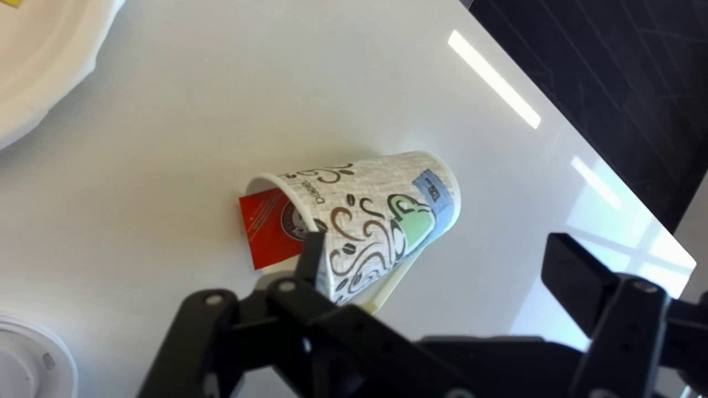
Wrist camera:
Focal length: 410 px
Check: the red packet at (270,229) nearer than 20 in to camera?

Yes.

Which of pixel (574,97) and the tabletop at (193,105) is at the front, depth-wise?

The tabletop at (193,105).

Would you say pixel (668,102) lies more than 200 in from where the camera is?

No.

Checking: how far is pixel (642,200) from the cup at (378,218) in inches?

About 100.0 in.

